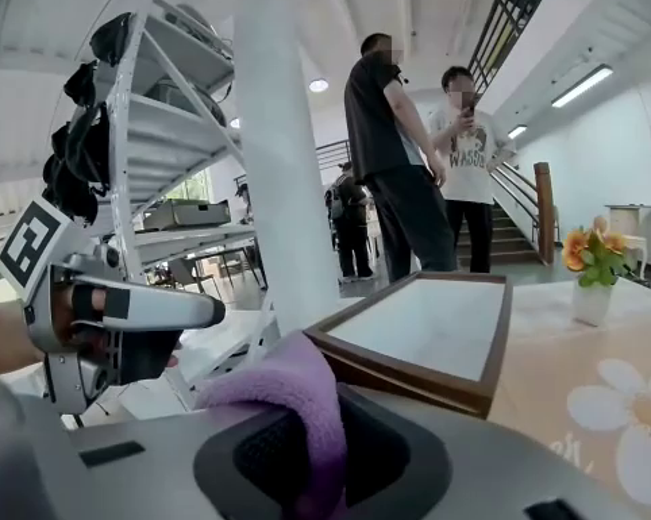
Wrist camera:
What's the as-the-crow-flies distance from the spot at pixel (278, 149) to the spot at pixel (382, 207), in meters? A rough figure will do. 0.56 meters
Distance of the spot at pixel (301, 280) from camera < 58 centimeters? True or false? false
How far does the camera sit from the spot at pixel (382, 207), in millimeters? 996 millimeters
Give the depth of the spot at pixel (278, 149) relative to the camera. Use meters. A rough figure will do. 0.69 meters
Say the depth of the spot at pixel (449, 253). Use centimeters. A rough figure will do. 84 centimeters
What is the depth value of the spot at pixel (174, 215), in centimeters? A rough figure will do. 48 centimeters
